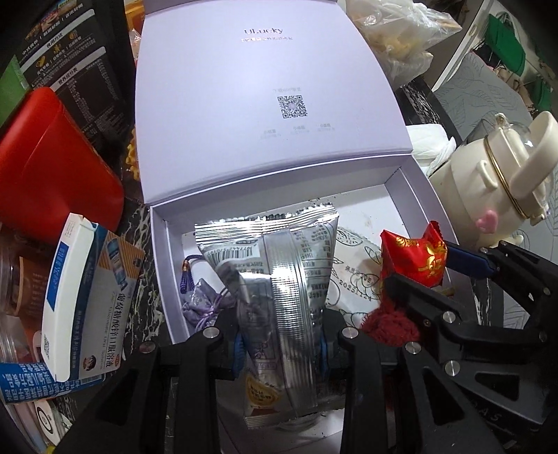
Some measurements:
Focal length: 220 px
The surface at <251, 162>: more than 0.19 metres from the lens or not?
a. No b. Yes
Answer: a. No
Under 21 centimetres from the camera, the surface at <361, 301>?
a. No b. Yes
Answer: b. Yes
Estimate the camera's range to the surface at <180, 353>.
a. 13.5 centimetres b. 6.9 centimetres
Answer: b. 6.9 centimetres
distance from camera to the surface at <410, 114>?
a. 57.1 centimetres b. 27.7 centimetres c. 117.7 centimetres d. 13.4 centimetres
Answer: b. 27.7 centimetres
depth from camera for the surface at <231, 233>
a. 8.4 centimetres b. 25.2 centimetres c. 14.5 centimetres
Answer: a. 8.4 centimetres
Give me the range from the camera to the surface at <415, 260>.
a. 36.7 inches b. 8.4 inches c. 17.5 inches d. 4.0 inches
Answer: d. 4.0 inches
